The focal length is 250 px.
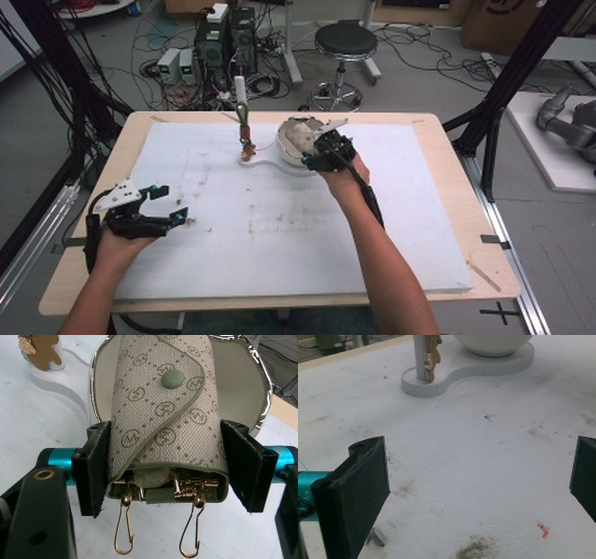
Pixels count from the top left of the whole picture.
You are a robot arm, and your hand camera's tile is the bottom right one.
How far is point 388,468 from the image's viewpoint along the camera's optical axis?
0.705 ft

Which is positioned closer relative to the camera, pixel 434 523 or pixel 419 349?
pixel 434 523

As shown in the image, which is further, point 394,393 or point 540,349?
point 540,349

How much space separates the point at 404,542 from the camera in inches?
6.45

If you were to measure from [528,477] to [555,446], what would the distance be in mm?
56

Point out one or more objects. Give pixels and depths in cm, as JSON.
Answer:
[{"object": "charm", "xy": [430, 354], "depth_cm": 28.0}, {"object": "post", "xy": [419, 340], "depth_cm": 27.9}]

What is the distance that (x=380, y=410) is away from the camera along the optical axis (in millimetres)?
280

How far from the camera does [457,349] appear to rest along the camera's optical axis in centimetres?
39.1

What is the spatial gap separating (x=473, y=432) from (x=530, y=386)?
0.438 feet

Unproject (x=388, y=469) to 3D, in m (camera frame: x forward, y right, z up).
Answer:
(0.213, -0.049, -0.019)

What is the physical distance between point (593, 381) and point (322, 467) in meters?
0.363

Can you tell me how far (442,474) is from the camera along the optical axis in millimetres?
210

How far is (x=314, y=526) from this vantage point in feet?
0.567

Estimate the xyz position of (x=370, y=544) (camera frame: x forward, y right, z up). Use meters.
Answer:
(0.163, -0.050, -0.064)

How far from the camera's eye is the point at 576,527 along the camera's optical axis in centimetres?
17.2

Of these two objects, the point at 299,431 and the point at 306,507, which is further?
the point at 299,431

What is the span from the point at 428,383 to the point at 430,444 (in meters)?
0.098

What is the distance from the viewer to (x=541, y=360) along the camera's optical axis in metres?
0.403
